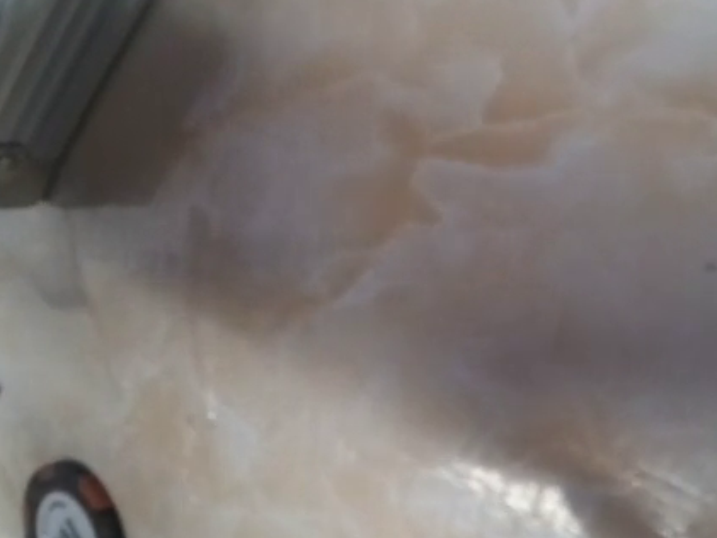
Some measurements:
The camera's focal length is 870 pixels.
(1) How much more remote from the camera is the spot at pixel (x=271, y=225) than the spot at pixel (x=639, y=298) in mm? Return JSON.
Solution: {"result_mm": 41}
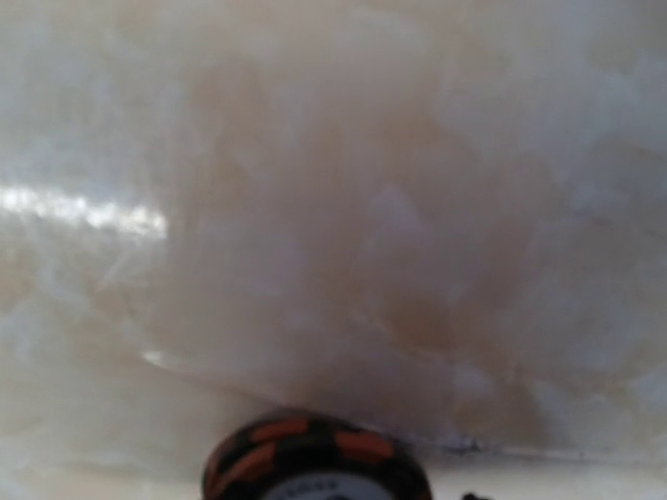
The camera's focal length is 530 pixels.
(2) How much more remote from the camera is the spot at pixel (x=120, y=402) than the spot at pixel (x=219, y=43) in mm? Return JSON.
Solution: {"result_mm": 26}
